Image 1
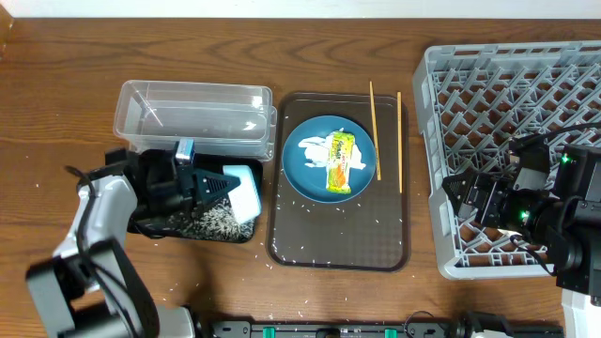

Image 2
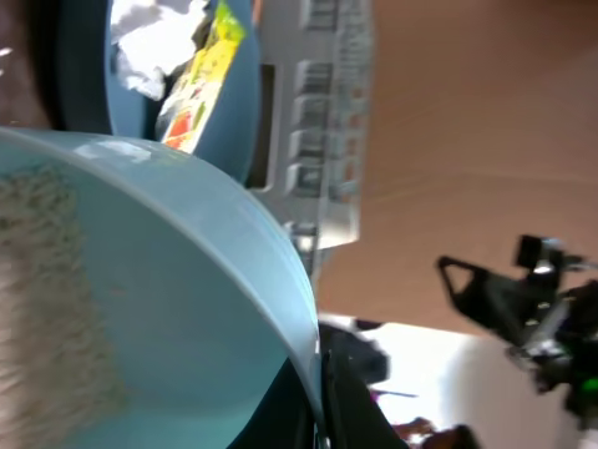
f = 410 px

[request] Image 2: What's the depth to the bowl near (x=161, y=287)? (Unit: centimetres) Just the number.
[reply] 12.2
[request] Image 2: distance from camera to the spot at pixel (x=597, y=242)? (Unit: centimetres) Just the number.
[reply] 91.5
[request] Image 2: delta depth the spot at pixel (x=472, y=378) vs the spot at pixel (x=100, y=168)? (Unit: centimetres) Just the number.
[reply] 278.9
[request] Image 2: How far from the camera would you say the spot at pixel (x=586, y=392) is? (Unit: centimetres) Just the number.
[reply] 44.3
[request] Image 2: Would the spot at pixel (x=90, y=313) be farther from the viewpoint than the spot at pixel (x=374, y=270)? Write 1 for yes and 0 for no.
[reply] 0
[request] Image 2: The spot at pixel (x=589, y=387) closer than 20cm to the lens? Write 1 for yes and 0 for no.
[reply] 0
